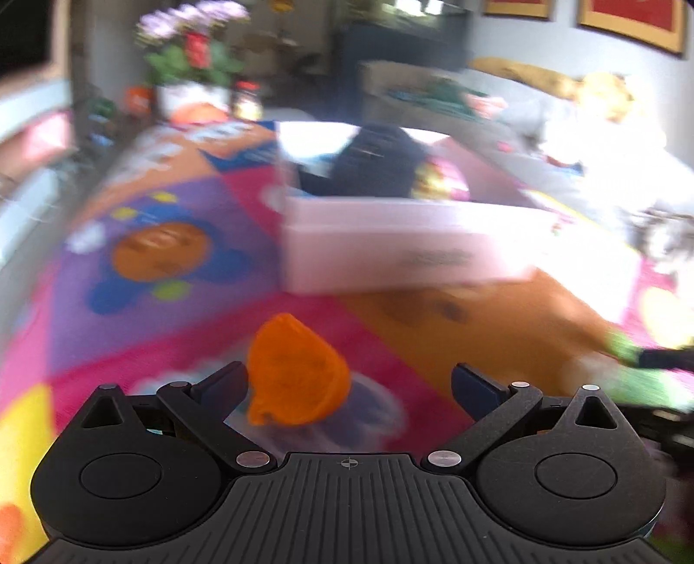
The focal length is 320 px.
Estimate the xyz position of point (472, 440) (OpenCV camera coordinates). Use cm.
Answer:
(3.0, 3.6, 6.6)

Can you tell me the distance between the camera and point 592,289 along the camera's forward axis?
0.857ft

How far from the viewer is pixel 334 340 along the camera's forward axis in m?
0.188

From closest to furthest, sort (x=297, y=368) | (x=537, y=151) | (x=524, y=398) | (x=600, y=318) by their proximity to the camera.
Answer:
(x=524, y=398) < (x=297, y=368) < (x=600, y=318) < (x=537, y=151)

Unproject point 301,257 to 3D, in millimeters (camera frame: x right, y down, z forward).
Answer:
(-27, -17, 192)

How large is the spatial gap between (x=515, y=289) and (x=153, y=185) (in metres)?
0.371

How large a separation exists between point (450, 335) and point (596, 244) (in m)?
0.296

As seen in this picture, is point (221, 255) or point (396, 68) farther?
point (396, 68)

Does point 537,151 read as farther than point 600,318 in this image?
Yes

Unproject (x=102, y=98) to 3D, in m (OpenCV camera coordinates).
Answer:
(-2.145, -1.639, 1.861)

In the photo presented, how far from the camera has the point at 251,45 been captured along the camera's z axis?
2.808 meters

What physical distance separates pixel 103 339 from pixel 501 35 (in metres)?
2.507

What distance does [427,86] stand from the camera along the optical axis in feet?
5.327

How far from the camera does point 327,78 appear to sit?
6.760 feet

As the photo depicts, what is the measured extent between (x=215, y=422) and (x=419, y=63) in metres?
2.407

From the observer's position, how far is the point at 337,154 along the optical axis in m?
0.200

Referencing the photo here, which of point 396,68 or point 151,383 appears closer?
point 151,383

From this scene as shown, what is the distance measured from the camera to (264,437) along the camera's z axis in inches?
5.31

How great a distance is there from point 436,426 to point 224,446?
0.392ft

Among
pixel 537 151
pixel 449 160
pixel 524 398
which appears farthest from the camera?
pixel 537 151

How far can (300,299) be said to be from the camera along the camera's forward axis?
21.0 centimetres

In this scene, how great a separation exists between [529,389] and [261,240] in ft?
0.735

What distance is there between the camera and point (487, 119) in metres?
1.385
